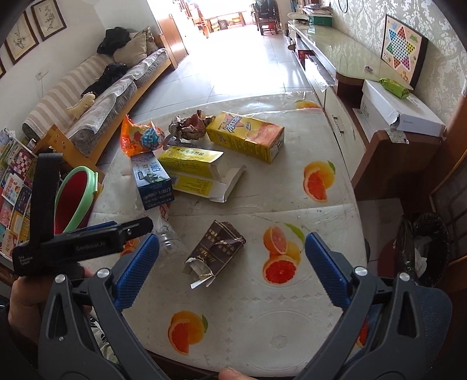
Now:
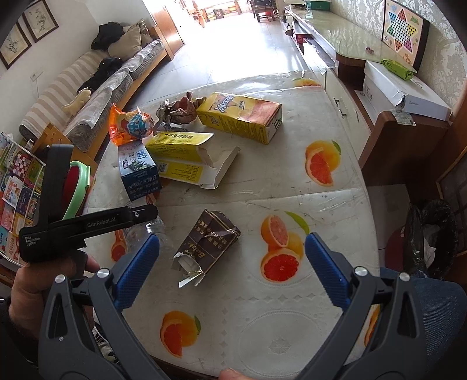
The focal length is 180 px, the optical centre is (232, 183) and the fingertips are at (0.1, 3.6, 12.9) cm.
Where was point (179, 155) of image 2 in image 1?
[190, 170]
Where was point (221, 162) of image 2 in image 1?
[230, 178]
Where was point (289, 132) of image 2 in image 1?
[290, 153]
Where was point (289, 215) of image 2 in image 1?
[289, 226]
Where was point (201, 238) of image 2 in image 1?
[212, 245]
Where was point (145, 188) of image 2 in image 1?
[159, 199]
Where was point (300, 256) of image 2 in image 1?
[297, 262]
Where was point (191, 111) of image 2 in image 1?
[201, 129]
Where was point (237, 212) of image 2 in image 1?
[242, 223]
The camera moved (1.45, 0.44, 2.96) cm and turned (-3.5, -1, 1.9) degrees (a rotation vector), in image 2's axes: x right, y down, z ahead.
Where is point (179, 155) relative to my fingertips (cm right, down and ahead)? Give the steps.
Match in image 1: (190, 170)
Lens distortion: too large to triangulate
Estimated depth ~ 24.0 cm
Right of the camera ~ -7.3 cm
Down from the camera ~ -3.8 cm
Offset = (right, down, depth) - fingertips = (-7.3, -3.8, 24.0) - (0.1, 3.6, 12.9) = (-7.4, -7.4, 11.1) cm
Between the fingers? no
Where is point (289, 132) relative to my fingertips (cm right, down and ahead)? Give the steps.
Match in image 1: (290, 153)
Lens distortion: small
Corrected for the turn = (290, 153) rotated by (3.5, 1, -1.9) degrees = (293, 139)
Shift in y = 139 - 132 = 7 px, too small to triangulate
Estimated depth ~ 25.2 cm
Right of the camera ~ 8.5 cm
Down from the camera ~ -7.5 cm
Offset = (right, down, depth) - fingertips = (8.5, -7.5, 25.2) - (0.1, 3.6, 12.9) = (8.4, -11.1, 12.3) cm
Between the fingers? no
